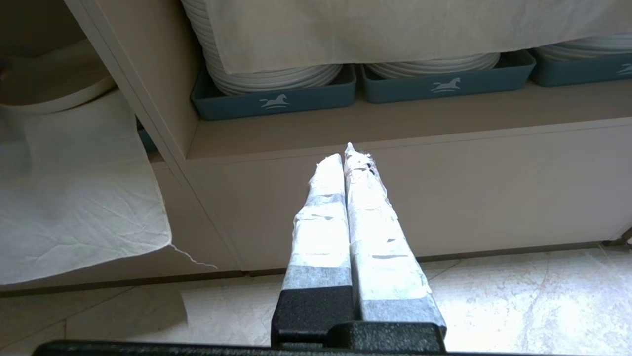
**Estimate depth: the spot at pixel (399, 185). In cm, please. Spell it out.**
fifty-three centimetres

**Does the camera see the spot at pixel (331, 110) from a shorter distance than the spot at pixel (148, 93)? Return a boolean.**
false

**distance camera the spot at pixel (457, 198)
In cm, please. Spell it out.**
fifty-six centimetres

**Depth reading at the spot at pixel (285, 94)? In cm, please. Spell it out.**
forty-nine centimetres

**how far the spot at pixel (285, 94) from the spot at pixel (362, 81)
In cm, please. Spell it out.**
fourteen centimetres

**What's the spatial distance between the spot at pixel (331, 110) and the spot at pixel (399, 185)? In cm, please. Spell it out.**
seventeen centimetres

